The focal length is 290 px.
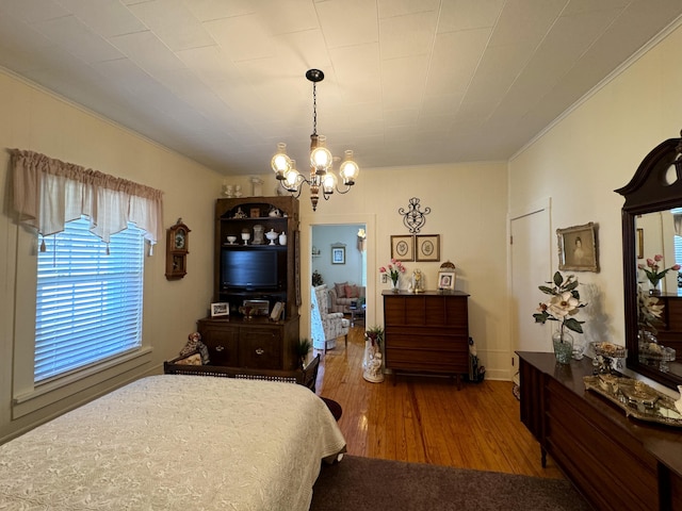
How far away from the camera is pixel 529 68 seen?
183 cm

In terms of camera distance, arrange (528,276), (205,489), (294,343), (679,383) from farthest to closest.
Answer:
(294,343) → (528,276) → (679,383) → (205,489)

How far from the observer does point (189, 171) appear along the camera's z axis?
351 cm

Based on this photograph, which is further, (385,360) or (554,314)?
(385,360)

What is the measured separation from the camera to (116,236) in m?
2.62

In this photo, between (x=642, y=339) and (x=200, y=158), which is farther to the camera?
(x=200, y=158)

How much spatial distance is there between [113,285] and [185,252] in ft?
2.70

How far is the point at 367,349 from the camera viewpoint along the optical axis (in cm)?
368

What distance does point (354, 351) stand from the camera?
4.78 m

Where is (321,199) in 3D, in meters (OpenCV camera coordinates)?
(-0.27, -0.78, 3.97)

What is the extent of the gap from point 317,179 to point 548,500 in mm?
2565

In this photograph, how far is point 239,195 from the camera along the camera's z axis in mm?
4027

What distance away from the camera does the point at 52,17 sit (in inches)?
56.2

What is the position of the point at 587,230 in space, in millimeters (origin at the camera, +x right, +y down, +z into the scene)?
(1805, -183, 2088)

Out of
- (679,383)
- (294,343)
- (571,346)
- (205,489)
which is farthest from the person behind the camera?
(294,343)

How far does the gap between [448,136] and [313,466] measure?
2971 mm

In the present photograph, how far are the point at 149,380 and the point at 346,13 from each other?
99.7 inches

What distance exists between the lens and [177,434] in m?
1.33

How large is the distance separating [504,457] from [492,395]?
109cm

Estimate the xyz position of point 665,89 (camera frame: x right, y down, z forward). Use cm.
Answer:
(173, -88, 152)

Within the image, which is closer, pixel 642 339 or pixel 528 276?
pixel 642 339

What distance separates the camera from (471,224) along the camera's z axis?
3.70 metres

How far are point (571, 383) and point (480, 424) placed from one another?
1.23m
